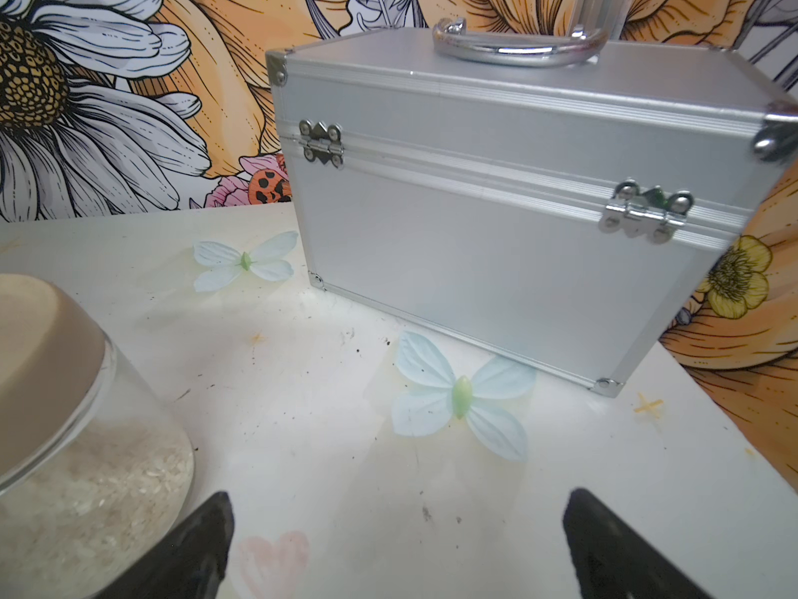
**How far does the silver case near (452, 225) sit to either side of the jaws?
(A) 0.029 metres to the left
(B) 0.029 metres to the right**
(B)

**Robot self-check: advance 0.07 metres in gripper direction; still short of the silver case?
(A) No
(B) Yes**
(B)

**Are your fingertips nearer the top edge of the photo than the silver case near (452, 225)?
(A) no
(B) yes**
(A)

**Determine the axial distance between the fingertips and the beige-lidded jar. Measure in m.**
0.015 metres.

